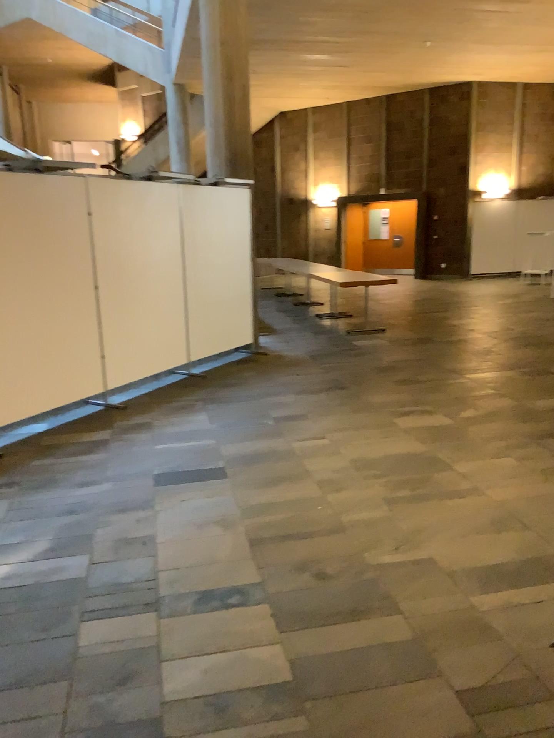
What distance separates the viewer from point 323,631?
2377 millimetres

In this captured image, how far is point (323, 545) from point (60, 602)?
1228 mm

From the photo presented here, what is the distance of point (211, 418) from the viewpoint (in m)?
4.87

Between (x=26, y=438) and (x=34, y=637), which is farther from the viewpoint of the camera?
(x=26, y=438)

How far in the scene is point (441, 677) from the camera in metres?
2.12

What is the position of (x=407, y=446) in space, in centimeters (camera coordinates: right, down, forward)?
(90, 59, 423)

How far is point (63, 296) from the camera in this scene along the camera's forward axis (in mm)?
4789

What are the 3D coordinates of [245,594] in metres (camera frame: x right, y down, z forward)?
(-0.13, 1.00, 2.64)

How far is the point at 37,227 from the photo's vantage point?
4535mm

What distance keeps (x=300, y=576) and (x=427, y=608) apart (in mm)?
569

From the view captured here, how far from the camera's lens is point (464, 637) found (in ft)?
7.64

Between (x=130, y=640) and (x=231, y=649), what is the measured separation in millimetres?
392

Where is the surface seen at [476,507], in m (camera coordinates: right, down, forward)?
(1.10, 0.80, 3.38)

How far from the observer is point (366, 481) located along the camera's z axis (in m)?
3.75

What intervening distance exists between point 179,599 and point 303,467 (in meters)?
1.53

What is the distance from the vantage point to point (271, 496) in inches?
140

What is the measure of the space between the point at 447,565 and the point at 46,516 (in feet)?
6.97

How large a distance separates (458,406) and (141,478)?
2526mm

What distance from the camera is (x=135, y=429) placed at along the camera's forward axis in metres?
4.70
